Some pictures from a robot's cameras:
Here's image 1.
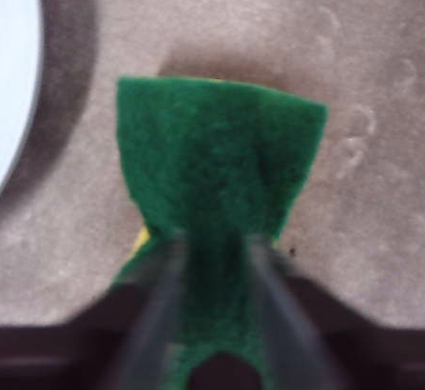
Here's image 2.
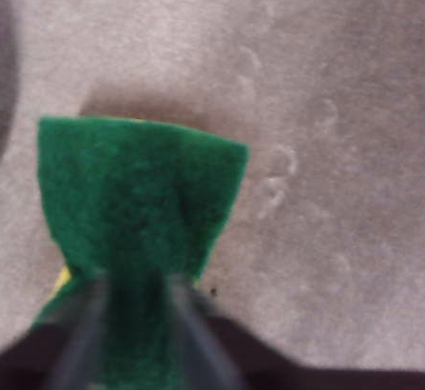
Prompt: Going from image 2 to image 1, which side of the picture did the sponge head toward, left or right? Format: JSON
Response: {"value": "right"}

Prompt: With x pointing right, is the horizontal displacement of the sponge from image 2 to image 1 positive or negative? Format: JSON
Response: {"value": "positive"}

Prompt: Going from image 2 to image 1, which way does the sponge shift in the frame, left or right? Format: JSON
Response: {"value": "right"}

